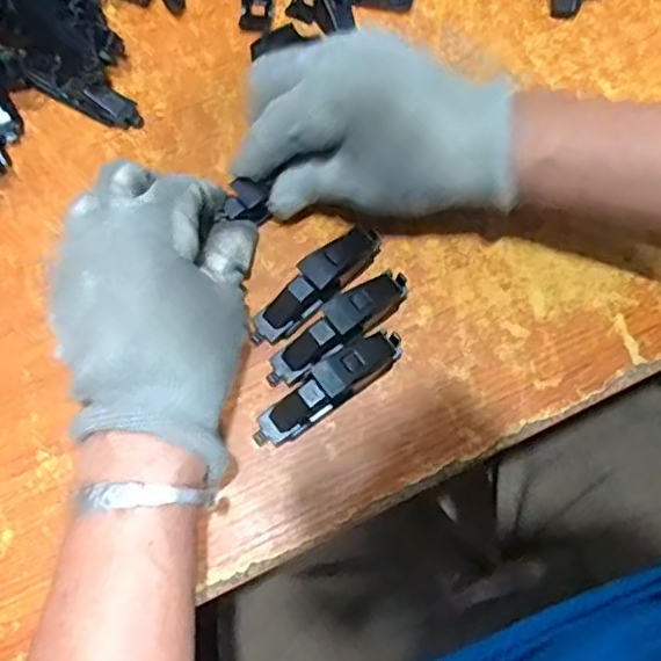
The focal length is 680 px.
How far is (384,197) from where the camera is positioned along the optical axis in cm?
31.3

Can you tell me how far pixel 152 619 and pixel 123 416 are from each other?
0.08m

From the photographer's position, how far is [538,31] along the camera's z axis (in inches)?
15.58

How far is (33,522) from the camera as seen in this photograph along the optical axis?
1.028 ft

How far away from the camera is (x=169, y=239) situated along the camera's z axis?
0.28 metres

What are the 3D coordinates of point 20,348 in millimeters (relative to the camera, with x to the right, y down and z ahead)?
(-155, 9, 339)

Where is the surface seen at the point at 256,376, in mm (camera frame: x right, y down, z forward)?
(-36, 23, 335)

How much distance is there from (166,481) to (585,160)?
21.8cm

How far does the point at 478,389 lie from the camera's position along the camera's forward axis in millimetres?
332

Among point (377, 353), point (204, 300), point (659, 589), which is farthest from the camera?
point (659, 589)

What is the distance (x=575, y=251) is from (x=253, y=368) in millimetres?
178

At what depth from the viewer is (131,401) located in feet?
0.90

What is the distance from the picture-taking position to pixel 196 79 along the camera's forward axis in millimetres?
389

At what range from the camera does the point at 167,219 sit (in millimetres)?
286

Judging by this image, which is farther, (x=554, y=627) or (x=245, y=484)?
(x=554, y=627)

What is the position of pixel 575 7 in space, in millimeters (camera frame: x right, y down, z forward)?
(141, -185, 390)

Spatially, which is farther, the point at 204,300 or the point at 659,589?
the point at 659,589

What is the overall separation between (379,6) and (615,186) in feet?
0.63

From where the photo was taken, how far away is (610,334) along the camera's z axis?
0.34 metres

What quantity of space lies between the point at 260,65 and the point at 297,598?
0.29m

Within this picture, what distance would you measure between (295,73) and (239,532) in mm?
210

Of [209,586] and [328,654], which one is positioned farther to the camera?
[328,654]

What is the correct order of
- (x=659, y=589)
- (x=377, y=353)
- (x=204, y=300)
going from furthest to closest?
(x=659, y=589), (x=377, y=353), (x=204, y=300)
